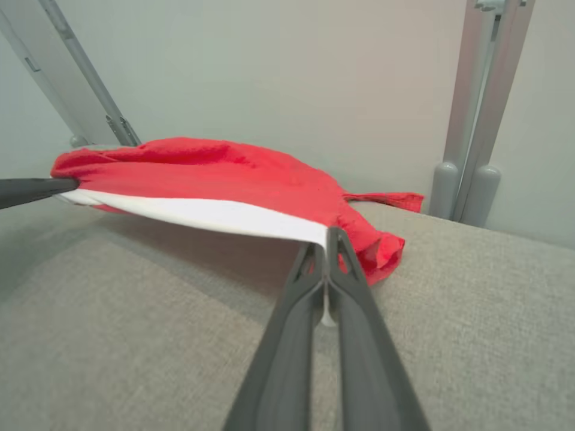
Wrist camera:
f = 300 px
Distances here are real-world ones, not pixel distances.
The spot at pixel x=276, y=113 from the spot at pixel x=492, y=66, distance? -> Measured in 3D, the distance from the spot at pixel x=276, y=113 to the spot at pixel x=492, y=66 is 15.0 inches.
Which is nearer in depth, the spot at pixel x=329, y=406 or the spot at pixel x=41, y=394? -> The nearer to the camera, of the spot at pixel x=329, y=406 and the spot at pixel x=41, y=394, is the spot at pixel x=329, y=406.
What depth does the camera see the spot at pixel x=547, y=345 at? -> Along the camera's viewing axis, the spot at pixel x=547, y=345 is 5.8 inches out.
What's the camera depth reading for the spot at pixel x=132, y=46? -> Along the camera's viewing axis, the spot at pixel x=132, y=46 is 27.9 inches out.
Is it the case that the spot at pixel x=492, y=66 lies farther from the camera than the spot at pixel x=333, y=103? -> No.
